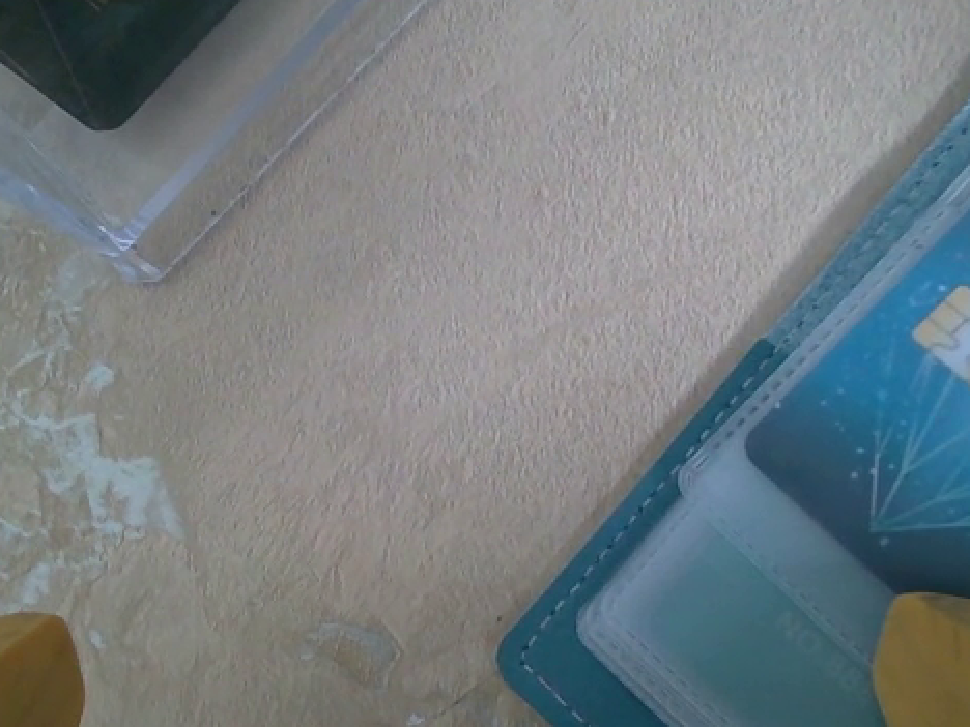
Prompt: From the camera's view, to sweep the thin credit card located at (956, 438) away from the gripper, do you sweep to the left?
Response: no

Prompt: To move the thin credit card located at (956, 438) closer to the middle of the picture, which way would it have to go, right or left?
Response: left

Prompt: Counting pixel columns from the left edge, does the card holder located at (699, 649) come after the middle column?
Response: yes

